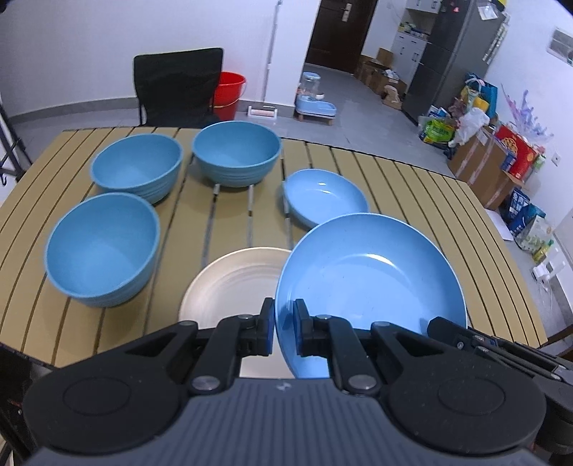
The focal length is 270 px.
[request] How far is the surface at column 95, row 256 from the surface at column 242, row 266? I need it in mm. No need to be exact. Say it as you would aloud.
[reply] One hundred ninety-nine millimetres.
[request] Is the surface at column 337, row 35 or is the surface at column 242, row 266 the farther one from the camera?
[reply] The surface at column 337, row 35.
[request] Work out whether the surface at column 160, row 308 or the surface at column 266, row 93 is the more distant one.
[reply] The surface at column 266, row 93.
[request] the depth at the surface at column 286, row 14? I need it in mm. No need to be exact. Say it as you would aloud.
[reply] One thousand one hundred eighty millimetres.
[request] Tell me how far into the scene the surface at column 95, row 256 sits, measured from the camera. I need it in mm. No need to be exact. Say it as you would aloud.
[reply] Two hundred eighty-five millimetres.
[request] What's the range from the camera to the surface at column 254, row 303? I need it in mm. No need to be exact. Say it as you would aloud.
[reply] Two hundred ninety-eight millimetres.
[request] How far from the surface at column 337, row 35 is the surface at column 266, row 93? I need it in mm. No need to be exact. Say it as you would aloud.
[reply] Two thousand four hundred eighty millimetres.
